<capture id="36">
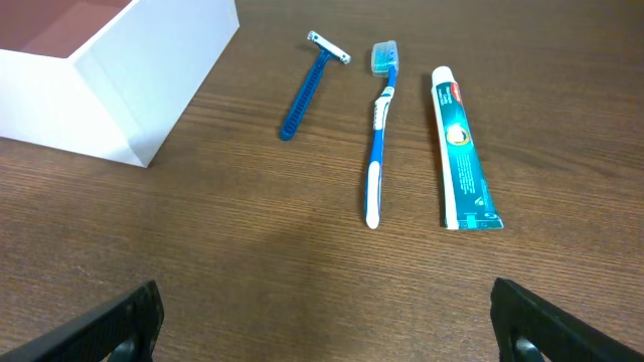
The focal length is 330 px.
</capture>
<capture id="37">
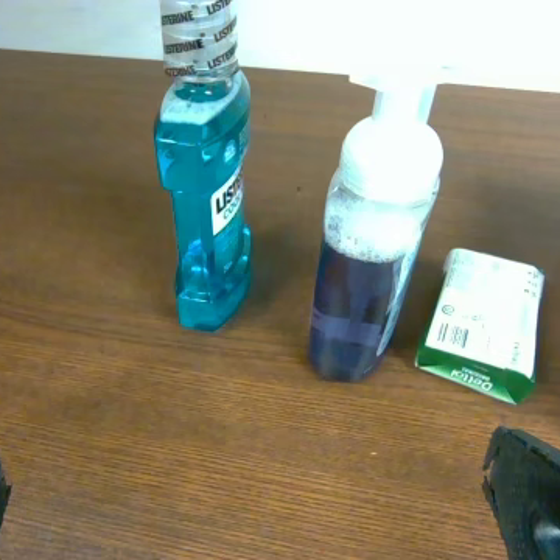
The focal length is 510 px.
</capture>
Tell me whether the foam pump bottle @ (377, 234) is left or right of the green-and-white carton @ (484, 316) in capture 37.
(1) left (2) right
(1) left
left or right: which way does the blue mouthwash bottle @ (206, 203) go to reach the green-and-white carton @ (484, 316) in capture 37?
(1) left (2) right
(2) right
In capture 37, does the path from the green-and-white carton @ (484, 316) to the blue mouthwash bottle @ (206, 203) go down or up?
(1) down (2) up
(2) up
